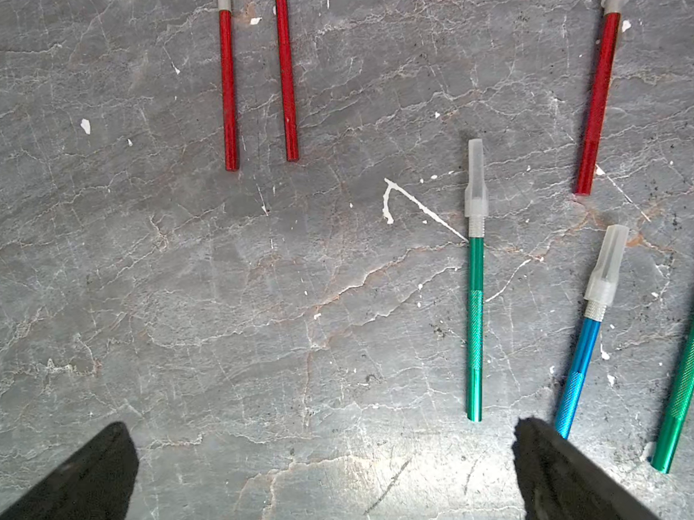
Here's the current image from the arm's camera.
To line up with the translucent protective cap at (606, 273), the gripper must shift right.
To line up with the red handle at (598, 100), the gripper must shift right.
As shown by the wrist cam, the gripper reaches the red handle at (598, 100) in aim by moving up.
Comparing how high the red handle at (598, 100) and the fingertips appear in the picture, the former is higher.
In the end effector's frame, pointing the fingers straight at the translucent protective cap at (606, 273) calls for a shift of 14.6 cm to the right and 2.2 cm down.
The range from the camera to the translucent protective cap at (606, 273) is 20.3 cm.
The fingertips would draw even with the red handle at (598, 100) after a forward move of 15.5 cm.
